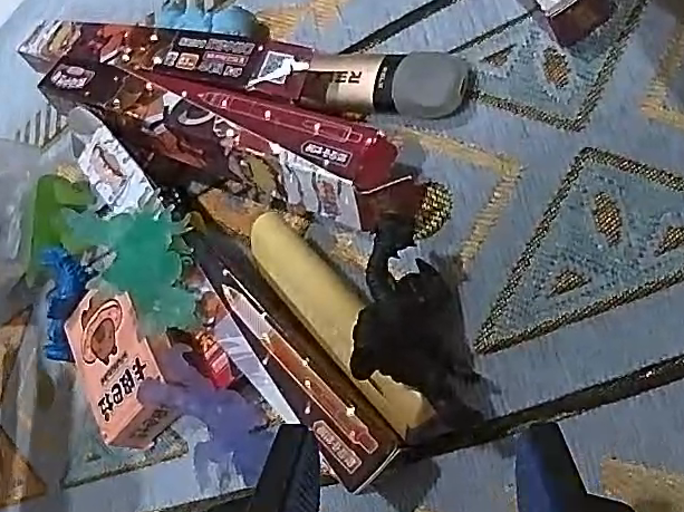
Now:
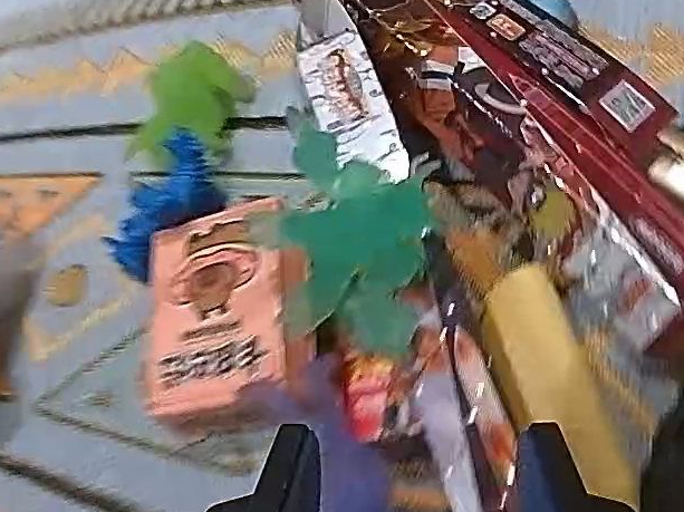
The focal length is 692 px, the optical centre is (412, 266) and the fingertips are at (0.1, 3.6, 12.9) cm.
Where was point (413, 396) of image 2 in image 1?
[220, 342]
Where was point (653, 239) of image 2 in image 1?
[321, 152]
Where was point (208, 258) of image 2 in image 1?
[95, 322]
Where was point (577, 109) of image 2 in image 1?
[246, 91]
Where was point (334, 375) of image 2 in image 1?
[188, 355]
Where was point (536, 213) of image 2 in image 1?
[253, 177]
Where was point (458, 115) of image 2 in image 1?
[181, 142]
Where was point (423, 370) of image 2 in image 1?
[214, 322]
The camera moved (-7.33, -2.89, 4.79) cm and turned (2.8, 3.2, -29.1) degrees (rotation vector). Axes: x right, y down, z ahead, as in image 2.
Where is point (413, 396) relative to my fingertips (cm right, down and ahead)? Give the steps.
Match in image 1: (220, 342)
Lens distortion: small
Without the rotation = (220, 342) rotated by (-2.8, -3.2, 29.1) degrees = (157, 261)
Disparity in x = 157 - 413 = -256 px
Pixels from centre = 157 - 412 = -255 px
Depth = (focal length * move right - pixels from centre * move ahead) / disparity = (692 * (-7.33) - (-255) * 4.79) / (-256) = (-5072.36 - (-1221.45)) / (-256) = -3850.91 / (-256) = 15.0 cm
Right of the camera = (x - centre x) * depth / focal length = (413 - 412) * 15.0 / 692 = 0.0 cm
Down from the camera = (y - centre y) * depth / focal length = (396 - 266) * 15.0 / 692 = 2.8 cm
Offset = (right, down, depth) - fingertips = (0.0, 2.8, 15.0) - (0.1, 3.6, 12.9) = (-0.1, -0.8, 2.1) cm
Is that point where the fingertips would close? no
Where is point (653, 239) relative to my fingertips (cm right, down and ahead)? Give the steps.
Match in image 1: (321, 152)
Lens distortion: small
Without the rotation = (321, 152) rotated by (-2.8, -3.2, 29.1) degrees = (343, 145)
Disparity in x = 343 - 653 = -310 px
Pixels from centre = 343 - 412 = -69 px
Depth = (focal length * move right - pixels from centre * move ahead) / disparity = (692 * (-7.33) - (-69) * 4.79) / (-310) = (-5072.36 - (-330.51)) / (-310) = -4741.85 / (-310) = 15.3 cm
Right of the camera: about 5.6 cm
Down from the camera: about -0.6 cm
Offset = (right, down, depth) - fingertips = (5.6, -0.6, 15.3) - (0.1, 3.6, 12.9) = (5.5, -4.2, 2.4) cm
Is that point where the fingertips would close? no
